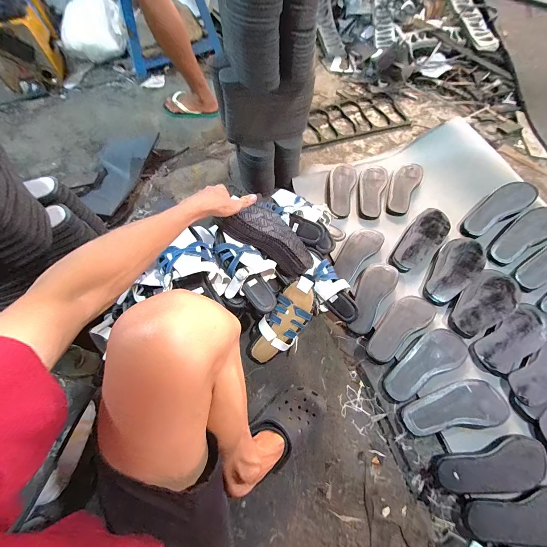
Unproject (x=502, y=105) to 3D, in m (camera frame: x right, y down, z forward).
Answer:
(0.978, -0.719, 1.104)

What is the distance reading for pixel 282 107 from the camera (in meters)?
0.679

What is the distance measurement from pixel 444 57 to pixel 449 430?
1.547m

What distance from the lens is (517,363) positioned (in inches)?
24.39

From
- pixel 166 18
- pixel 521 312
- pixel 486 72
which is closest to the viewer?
pixel 521 312

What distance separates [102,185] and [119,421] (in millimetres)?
947

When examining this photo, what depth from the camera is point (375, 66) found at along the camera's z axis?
123.5cm

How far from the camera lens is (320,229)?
0.705m

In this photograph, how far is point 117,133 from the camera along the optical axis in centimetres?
114.7

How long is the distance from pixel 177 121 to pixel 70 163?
456 mm

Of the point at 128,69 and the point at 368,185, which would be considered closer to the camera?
the point at 368,185

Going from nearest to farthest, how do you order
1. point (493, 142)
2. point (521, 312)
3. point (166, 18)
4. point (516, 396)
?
1. point (516, 396)
2. point (521, 312)
3. point (166, 18)
4. point (493, 142)

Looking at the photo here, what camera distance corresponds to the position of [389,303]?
27.74 inches

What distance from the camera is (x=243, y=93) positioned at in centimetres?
64.9

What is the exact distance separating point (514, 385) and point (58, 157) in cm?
165.7

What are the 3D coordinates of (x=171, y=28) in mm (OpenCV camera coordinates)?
(-334, -806, 847)

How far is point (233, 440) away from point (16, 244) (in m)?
0.459

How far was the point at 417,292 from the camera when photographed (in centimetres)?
73.7

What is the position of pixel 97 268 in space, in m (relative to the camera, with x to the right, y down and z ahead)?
(-0.220, -0.006, 0.323)

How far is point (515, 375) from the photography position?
604 mm

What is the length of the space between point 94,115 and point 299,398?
142.0cm

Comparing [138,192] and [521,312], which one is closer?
[521,312]

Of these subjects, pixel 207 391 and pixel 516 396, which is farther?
pixel 516 396
